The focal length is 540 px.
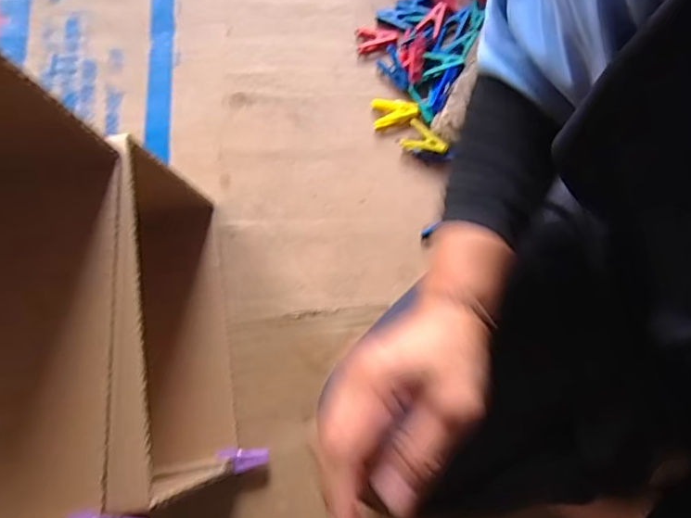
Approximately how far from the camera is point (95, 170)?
0.44 meters

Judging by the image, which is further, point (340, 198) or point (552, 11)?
point (340, 198)

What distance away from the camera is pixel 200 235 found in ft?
2.08

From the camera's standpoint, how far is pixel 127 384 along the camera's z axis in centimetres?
41.9

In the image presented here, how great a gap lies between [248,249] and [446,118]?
27.4 centimetres

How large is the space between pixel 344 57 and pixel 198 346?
39.1 cm

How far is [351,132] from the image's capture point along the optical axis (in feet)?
2.15

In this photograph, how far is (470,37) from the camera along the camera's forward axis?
0.66 metres

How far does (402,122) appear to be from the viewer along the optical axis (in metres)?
0.64

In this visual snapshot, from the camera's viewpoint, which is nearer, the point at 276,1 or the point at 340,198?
the point at 340,198

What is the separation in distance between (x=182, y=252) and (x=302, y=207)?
14.1cm

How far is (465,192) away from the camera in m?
0.34

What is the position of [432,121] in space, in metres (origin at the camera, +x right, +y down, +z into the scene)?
(0.104, -0.163, 0.627)

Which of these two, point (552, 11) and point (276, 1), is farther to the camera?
point (276, 1)

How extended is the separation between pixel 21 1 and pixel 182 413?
56.1cm

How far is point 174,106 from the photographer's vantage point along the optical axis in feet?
2.24

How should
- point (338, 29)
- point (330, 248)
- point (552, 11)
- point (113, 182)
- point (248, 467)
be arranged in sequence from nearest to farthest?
point (552, 11) < point (113, 182) < point (248, 467) < point (330, 248) < point (338, 29)

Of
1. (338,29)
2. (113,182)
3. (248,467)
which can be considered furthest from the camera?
(338,29)

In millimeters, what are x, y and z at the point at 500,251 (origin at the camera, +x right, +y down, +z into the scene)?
(94, -5, 316)

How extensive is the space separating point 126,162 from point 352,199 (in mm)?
255

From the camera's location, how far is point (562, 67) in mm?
280

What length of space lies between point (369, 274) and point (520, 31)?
0.35m

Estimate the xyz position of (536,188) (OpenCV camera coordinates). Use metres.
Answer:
(0.118, -0.044, 0.319)
